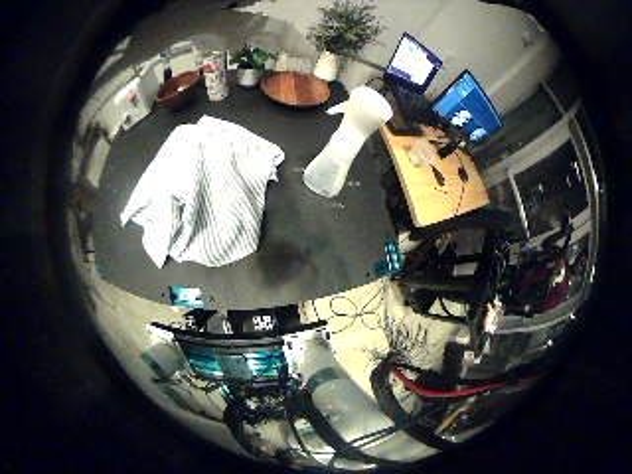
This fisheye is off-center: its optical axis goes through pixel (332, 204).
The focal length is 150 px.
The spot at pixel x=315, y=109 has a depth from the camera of 496 mm.
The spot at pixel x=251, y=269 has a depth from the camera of 264 mm.
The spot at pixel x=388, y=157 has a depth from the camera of 848 mm.
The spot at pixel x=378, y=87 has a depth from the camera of 744 mm.
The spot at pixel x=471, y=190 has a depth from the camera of 821 mm.
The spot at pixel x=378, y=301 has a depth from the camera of 1113 mm.
